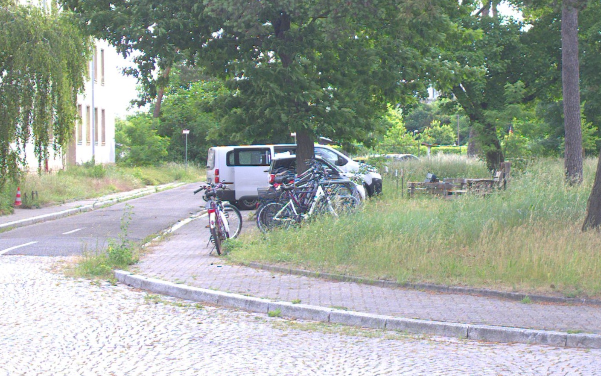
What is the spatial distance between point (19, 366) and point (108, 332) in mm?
2086

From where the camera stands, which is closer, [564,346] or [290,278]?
[564,346]

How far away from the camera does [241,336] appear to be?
12.5 m

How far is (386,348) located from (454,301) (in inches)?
120

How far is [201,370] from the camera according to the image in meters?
10.3

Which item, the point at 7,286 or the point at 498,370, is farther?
the point at 7,286

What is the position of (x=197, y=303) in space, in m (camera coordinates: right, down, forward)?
(-1.10, 1.23, 15.66)

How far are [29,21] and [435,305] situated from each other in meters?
31.3

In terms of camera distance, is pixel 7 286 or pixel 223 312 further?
pixel 7 286

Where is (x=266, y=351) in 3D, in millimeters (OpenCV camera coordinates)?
(-266, 1267, 11429)

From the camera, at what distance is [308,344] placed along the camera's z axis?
11.9m

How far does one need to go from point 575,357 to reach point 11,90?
112 ft

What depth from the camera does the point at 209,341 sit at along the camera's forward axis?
12061mm

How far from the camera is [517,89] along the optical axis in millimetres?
55712

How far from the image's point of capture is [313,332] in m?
12.8

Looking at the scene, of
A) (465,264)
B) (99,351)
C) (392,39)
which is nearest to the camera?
(99,351)

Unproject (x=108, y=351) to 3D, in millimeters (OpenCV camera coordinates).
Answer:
(-1507, 1271, 11524)

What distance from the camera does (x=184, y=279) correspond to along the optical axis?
1716 cm

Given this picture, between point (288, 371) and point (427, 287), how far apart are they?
5.31m

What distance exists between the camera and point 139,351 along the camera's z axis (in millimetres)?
11560

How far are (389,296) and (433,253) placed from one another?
2342mm

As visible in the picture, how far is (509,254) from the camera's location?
17.4 meters

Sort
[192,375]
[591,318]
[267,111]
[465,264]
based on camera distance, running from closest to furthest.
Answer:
[192,375] < [591,318] < [465,264] < [267,111]
